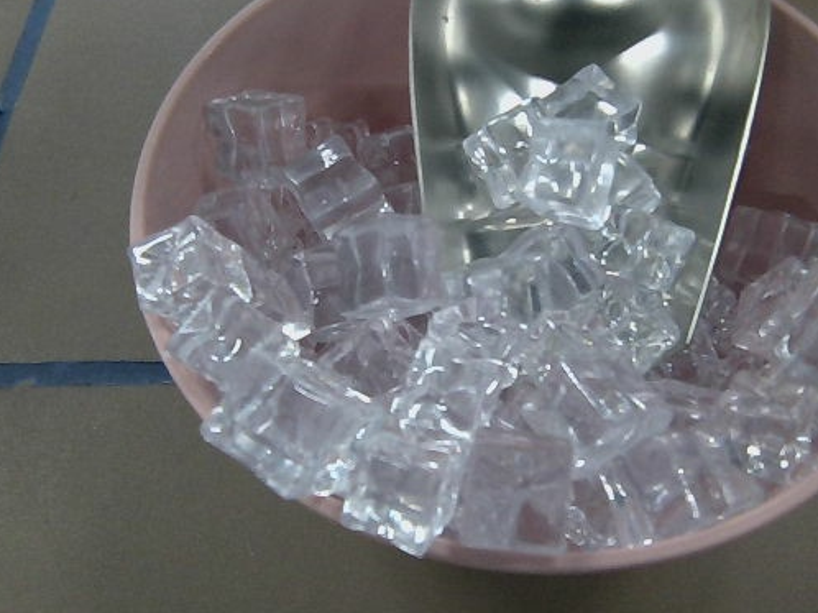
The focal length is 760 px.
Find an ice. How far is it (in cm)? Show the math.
Location: (255, 125)
Edge pixels: (255, 91), (255, 184)
Size in pixels = 184 − 91 = 93 px
True size ≈ 2.9 cm
Depth = focal length × true size ÷ size in pixels = 760 × 2.9 ÷ 93 = 23.7 cm
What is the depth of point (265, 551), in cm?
24.1
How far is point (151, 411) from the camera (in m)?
0.27
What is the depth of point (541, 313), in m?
0.20
